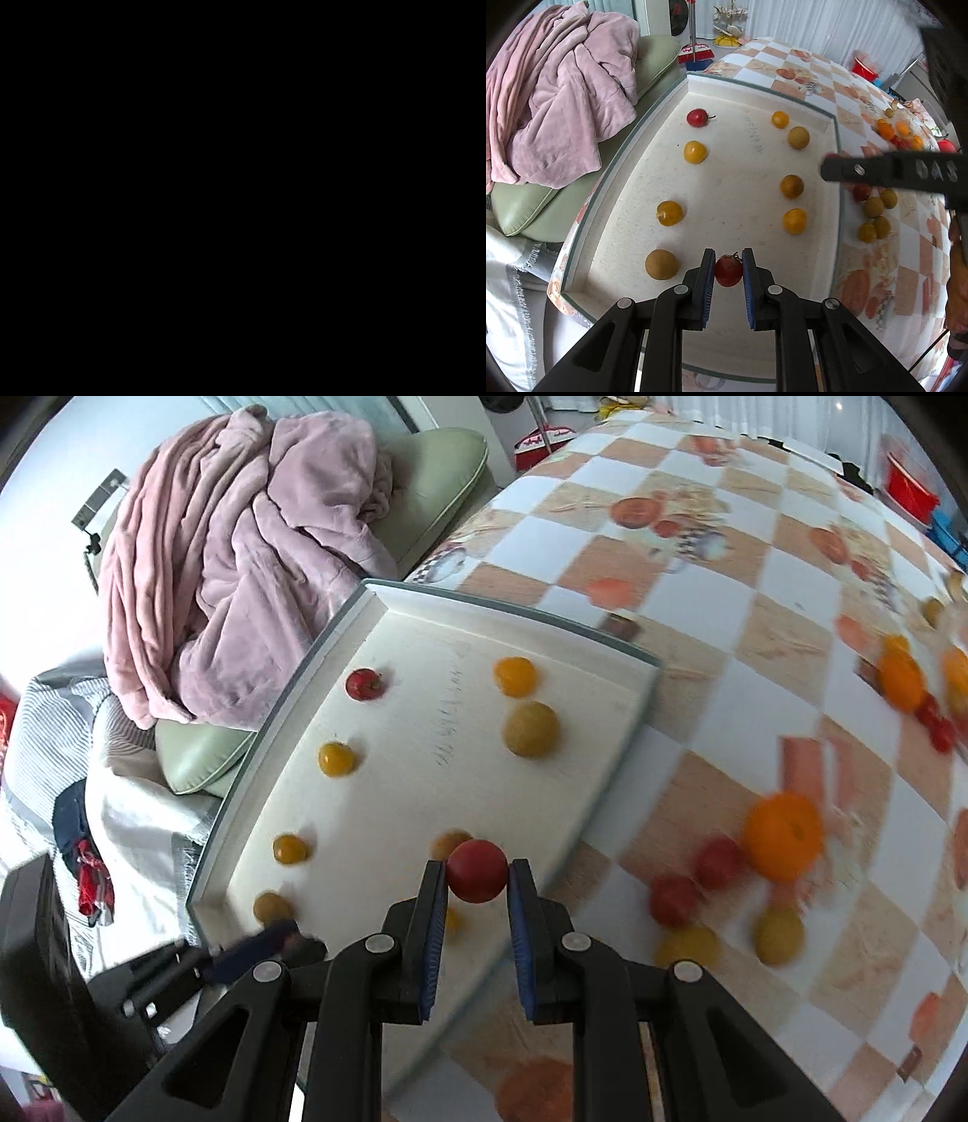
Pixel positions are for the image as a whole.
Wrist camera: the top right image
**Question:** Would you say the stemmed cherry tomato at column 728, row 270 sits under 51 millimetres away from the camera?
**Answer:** No

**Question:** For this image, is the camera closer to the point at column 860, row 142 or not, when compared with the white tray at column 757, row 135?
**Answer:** No

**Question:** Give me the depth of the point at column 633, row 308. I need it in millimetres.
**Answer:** Maybe 61 millimetres.

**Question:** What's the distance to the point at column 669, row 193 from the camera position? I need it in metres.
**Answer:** Estimated at 0.168 metres.

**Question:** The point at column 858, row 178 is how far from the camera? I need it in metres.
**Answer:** Somewhere near 0.098 metres.

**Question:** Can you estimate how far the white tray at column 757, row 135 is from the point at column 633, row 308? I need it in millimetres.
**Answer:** Close to 203 millimetres.

